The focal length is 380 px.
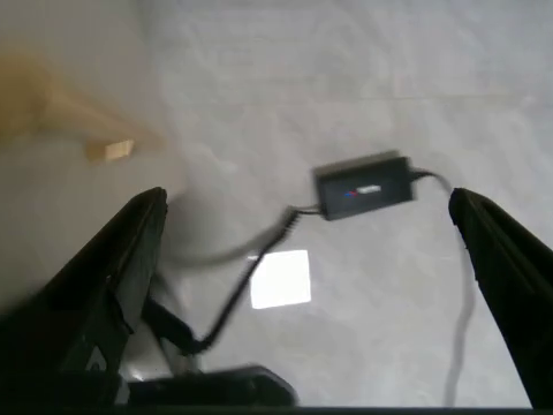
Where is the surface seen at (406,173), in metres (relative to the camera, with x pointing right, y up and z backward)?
(0.293, 0.077, -0.846)

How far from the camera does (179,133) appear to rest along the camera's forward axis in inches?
29.54

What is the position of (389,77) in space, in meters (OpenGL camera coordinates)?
(0.257, 0.293, -0.844)

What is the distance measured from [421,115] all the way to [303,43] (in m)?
0.32

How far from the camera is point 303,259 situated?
80.7 centimetres

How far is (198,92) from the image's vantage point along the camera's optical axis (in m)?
0.75

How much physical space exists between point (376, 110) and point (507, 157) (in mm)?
382

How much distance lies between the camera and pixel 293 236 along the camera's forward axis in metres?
0.80

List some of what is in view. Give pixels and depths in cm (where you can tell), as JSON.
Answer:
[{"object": "brass handle", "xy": [37, 121]}, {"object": "black power brick", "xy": [364, 189], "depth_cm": 82.4}]

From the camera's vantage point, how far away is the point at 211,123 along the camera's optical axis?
0.76 m

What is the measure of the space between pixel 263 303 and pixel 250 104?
0.42 m

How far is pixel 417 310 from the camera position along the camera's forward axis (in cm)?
89.5

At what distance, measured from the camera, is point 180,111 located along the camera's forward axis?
741mm

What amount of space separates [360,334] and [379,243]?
0.728 ft

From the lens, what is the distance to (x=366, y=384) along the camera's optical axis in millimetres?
917
